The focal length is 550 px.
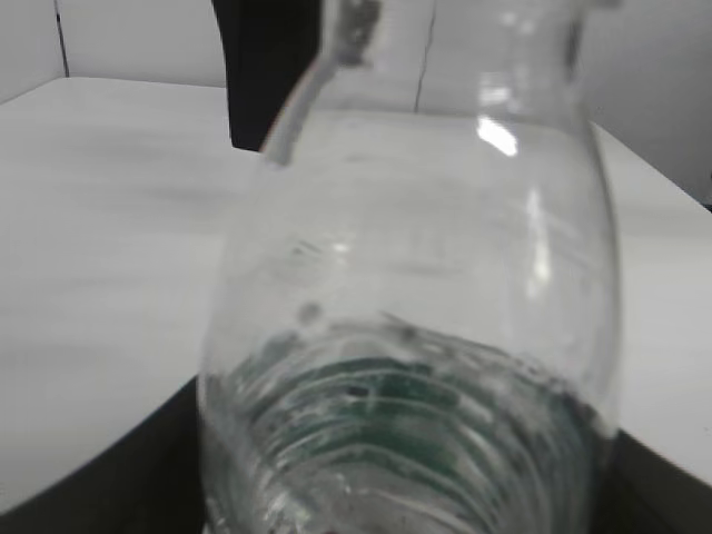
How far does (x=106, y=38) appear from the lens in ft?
1.99

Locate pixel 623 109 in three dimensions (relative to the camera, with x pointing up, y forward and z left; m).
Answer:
(0.160, 0.634, -0.307)

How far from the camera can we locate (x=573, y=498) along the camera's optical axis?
0.09 metres

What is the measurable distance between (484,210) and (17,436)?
317 millimetres

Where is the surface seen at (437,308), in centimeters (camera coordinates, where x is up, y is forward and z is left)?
(-3.3, 29.9, -4.5)

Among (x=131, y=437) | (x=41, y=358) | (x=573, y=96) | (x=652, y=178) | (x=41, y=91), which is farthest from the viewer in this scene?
(x=573, y=96)

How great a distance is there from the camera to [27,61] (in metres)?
0.55

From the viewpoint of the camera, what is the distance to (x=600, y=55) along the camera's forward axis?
23.84 inches

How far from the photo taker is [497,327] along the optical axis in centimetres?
29.2

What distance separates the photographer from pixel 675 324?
28.5cm

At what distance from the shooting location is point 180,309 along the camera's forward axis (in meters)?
0.27

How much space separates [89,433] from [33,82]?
0.49m

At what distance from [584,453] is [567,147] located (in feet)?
1.60

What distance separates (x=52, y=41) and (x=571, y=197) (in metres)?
0.55

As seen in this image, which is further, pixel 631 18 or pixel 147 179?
pixel 631 18

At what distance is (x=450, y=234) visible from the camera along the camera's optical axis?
0.37 metres

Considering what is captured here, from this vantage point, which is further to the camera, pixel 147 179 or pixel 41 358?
pixel 147 179

